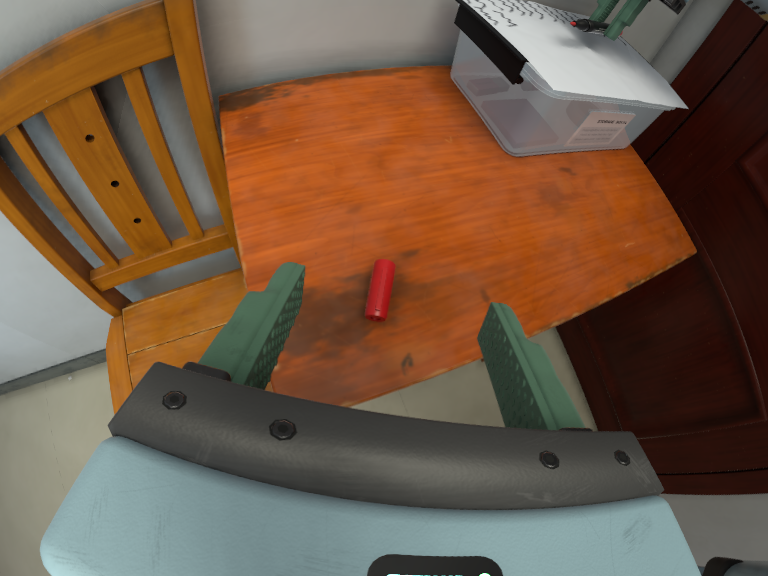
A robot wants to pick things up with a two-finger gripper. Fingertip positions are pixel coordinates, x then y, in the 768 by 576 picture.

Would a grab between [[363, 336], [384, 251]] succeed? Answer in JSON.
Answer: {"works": true}

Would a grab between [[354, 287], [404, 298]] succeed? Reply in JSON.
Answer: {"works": true}

